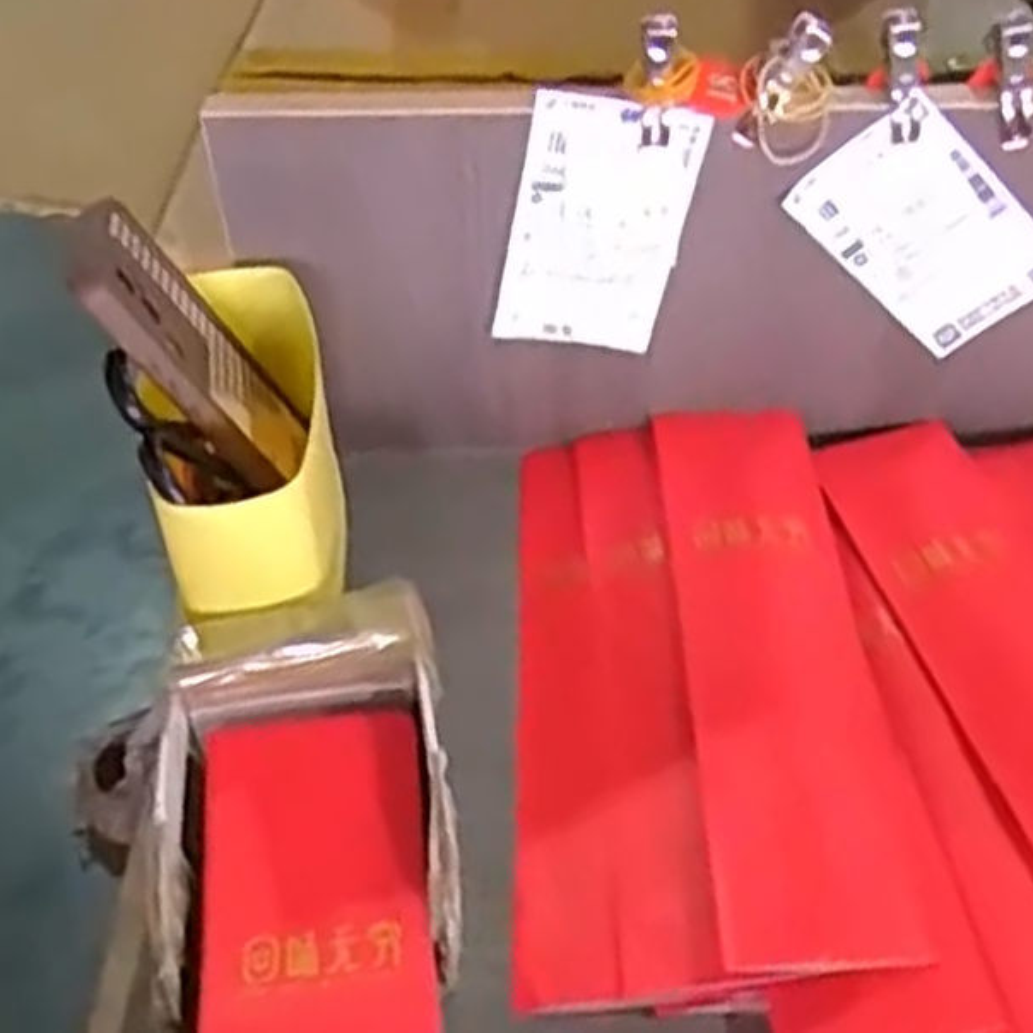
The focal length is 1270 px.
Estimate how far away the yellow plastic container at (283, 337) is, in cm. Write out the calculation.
Edge pixels: (209, 271), (265, 609)
True size ≈ 14.8 cm
Size in pixels = √((265 - 209)² + (609 - 271)²) = 343 px
Distance from the camera = focal length · true size / size in pixels = 1270 · 14.8 / 343 = 54.8 cm
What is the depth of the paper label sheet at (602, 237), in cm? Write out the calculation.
Edge pixels: (625, 96), (577, 344)
True size ≈ 11.4 cm
Size in pixels = √((625 - 577)² + (344 - 96)²) = 253 px
Distance from the camera = focal length · true size / size in pixels = 1270 · 11.4 / 253 = 57.2 cm
